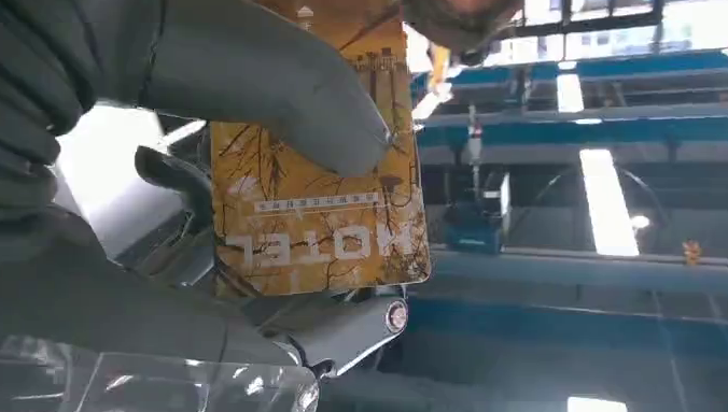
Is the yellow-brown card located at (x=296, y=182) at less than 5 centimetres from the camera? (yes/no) no
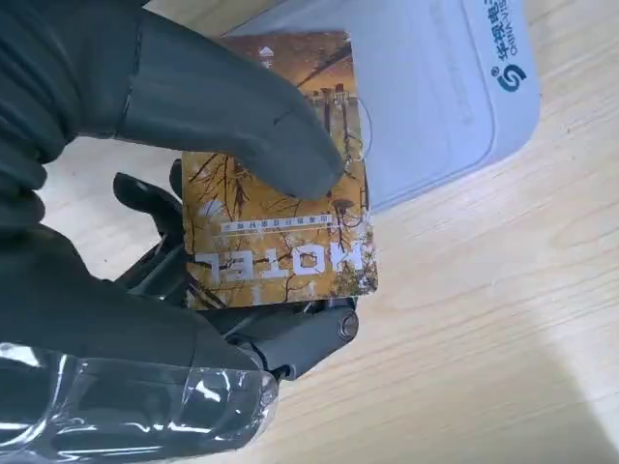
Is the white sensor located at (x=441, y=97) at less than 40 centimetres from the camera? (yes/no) yes
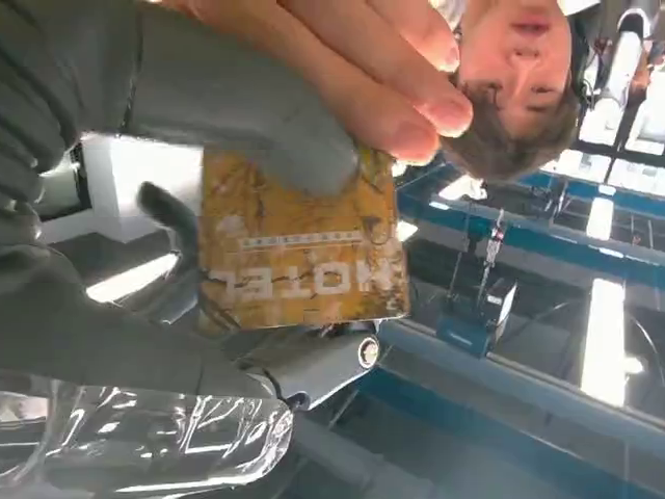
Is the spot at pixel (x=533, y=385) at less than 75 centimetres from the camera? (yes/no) no
